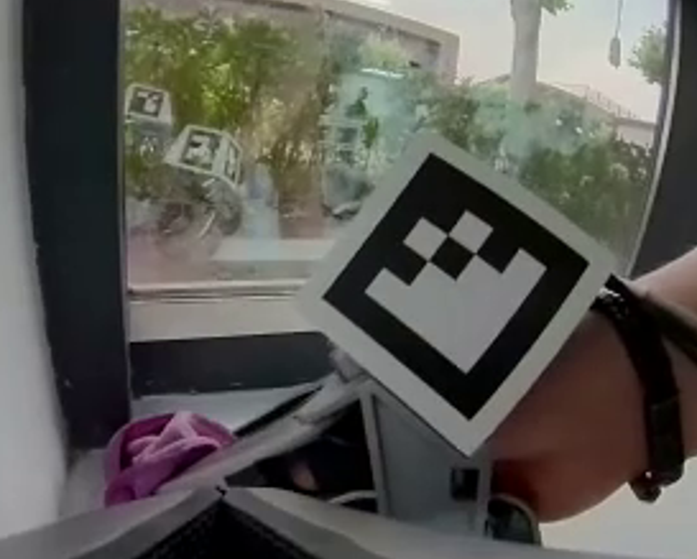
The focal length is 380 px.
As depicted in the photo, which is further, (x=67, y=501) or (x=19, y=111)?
(x=67, y=501)

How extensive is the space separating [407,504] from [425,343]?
0.159 feet

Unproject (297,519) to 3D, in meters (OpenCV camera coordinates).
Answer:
(-0.009, 0.057, 0.083)

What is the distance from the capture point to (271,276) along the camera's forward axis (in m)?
0.38

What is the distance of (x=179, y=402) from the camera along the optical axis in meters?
0.26

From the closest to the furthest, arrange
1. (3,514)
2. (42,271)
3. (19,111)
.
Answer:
(3,514) → (19,111) → (42,271)

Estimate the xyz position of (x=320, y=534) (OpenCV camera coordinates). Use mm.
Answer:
(-3, 56, 76)

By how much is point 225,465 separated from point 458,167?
12.0 cm

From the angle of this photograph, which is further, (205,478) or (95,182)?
(95,182)

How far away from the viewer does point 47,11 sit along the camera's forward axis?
0.11 meters

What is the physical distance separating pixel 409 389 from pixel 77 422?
0.20 m

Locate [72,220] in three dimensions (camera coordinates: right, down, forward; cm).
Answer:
(-12.4, -3.0, 14.6)

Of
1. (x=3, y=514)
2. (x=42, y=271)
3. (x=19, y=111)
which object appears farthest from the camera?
(x=42, y=271)

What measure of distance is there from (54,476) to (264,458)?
13.2 cm

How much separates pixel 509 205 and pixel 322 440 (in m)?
0.09

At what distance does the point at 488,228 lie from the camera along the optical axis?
102mm

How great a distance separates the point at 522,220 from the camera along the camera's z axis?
0.329ft

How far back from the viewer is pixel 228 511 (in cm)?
8.8

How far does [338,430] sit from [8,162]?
0.16 metres

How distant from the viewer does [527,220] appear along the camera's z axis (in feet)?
0.33

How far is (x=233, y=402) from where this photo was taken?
0.28 meters

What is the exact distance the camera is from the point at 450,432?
0.09 meters

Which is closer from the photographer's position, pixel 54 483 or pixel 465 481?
pixel 465 481
